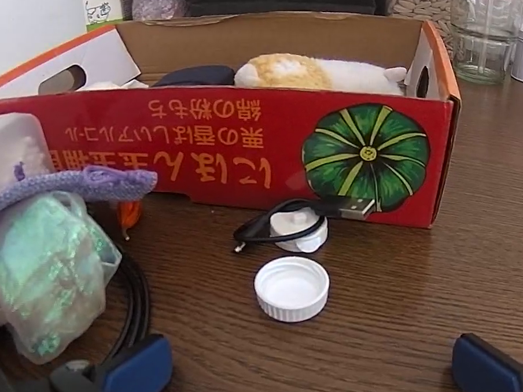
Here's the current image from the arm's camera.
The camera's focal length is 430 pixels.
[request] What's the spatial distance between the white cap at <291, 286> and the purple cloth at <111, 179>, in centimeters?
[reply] 9.0
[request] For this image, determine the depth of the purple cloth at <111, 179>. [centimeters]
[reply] 16.7
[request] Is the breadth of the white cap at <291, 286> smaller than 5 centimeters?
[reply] yes
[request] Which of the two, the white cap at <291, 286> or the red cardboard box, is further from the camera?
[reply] red cardboard box
